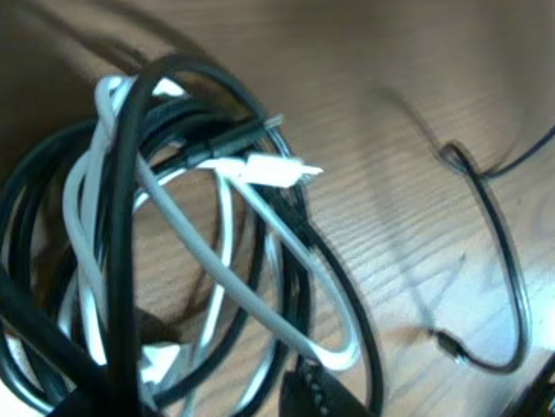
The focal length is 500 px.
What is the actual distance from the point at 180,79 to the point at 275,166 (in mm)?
41

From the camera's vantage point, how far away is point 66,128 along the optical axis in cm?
11.8

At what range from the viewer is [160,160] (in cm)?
14.1

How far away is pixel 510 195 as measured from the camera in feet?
1.28

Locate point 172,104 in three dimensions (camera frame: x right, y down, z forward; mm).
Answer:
(-29, -29, 136)

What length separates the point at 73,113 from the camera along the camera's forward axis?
4.76 inches

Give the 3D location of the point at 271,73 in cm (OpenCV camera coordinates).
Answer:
(-0.3, -4.7, 17.4)

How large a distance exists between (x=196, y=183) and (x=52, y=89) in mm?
55

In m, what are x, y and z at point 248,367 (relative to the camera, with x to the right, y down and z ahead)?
(-0.012, 0.061, 0.190)

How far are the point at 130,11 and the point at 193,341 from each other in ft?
0.35

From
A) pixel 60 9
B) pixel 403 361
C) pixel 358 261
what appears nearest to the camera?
pixel 60 9

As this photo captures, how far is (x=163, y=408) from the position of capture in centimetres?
15.6

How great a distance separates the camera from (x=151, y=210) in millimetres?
145

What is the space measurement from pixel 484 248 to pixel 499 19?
0.496ft

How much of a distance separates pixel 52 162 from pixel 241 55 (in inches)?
2.91

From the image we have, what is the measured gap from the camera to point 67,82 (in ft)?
0.39

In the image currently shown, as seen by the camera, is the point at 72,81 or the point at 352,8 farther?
the point at 352,8

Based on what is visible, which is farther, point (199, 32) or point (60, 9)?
point (199, 32)

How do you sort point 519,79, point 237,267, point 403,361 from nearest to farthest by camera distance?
point 237,267
point 403,361
point 519,79

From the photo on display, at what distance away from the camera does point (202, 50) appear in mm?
150

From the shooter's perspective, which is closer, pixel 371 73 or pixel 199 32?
pixel 199 32

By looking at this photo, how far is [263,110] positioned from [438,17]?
13.6cm

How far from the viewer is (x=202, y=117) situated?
0.472ft
